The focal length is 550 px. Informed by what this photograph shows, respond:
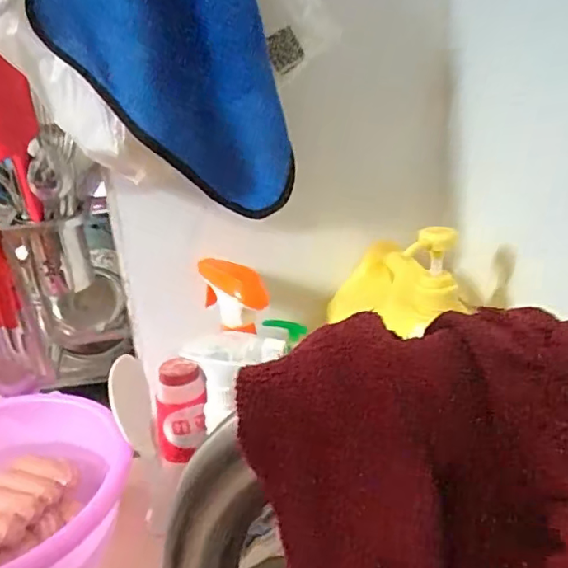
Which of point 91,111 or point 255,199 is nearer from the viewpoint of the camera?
point 91,111

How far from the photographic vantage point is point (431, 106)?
0.53 m

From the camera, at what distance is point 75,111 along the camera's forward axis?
0.43 m

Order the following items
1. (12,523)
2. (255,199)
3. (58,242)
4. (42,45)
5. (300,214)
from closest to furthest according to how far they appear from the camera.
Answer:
(42,45)
(255,199)
(12,523)
(58,242)
(300,214)

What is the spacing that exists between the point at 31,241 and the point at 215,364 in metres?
0.30

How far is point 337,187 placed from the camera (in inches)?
28.54

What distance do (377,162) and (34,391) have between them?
1.621ft

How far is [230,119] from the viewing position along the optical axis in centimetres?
47.2

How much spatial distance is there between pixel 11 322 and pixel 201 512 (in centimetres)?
51.4

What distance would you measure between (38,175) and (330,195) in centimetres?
36.6

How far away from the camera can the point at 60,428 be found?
0.64 meters

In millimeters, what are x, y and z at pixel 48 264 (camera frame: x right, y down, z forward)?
(-272, -23, 624)

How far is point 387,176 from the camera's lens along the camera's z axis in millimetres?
676

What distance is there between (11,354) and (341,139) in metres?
0.46

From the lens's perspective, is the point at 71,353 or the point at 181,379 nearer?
the point at 181,379

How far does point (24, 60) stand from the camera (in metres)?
0.41

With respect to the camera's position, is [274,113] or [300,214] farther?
[300,214]

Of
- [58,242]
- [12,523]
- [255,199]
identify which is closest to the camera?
[255,199]

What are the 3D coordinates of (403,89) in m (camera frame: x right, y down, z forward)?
(0.114, -0.186, 0.522)

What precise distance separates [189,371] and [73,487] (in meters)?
0.17

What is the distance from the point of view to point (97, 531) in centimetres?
47.3

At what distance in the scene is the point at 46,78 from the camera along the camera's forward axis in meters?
0.42

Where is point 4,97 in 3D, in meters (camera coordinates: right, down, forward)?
(-0.261, -0.174, 0.498)
